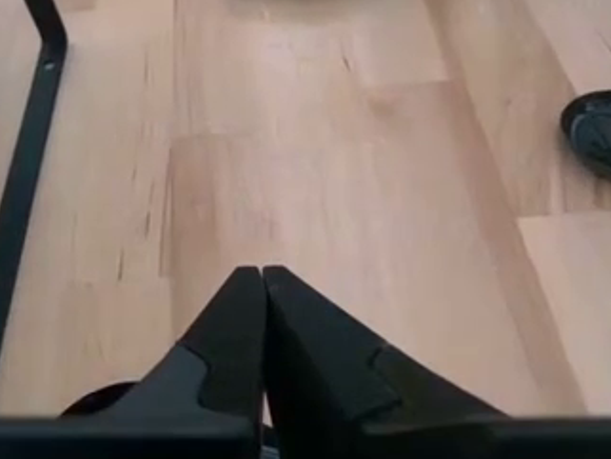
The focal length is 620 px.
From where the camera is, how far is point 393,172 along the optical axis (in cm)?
27.5

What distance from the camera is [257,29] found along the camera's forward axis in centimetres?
32.6

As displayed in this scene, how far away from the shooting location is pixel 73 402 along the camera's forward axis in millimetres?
220

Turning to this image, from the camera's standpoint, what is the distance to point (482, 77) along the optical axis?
30.6cm

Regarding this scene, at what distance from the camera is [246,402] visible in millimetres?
62

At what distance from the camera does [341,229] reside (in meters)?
0.260

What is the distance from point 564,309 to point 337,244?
0.084m

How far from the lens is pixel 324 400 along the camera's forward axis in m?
0.067

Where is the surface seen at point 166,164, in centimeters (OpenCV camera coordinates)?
(-6.4, -3.0, 27.8)

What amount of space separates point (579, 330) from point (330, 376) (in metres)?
0.196

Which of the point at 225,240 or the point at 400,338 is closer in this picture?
the point at 400,338

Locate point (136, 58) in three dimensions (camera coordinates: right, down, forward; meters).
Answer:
(-0.090, -0.092, 0.316)

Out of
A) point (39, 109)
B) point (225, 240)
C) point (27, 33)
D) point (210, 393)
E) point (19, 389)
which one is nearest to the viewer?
point (210, 393)

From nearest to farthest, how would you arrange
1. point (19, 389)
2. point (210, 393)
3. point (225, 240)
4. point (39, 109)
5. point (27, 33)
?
point (210, 393) → point (19, 389) → point (225, 240) → point (39, 109) → point (27, 33)

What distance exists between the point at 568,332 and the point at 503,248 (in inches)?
1.49

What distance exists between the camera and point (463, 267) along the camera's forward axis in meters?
0.251

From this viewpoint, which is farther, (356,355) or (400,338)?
(400,338)

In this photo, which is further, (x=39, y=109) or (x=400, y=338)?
(x=39, y=109)

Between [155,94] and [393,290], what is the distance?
0.500 feet

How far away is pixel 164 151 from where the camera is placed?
0.926 feet

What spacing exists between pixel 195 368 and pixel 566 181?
239 millimetres

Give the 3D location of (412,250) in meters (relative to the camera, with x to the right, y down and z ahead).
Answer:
(0.041, 0.008, 0.255)

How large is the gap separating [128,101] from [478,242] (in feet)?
0.576
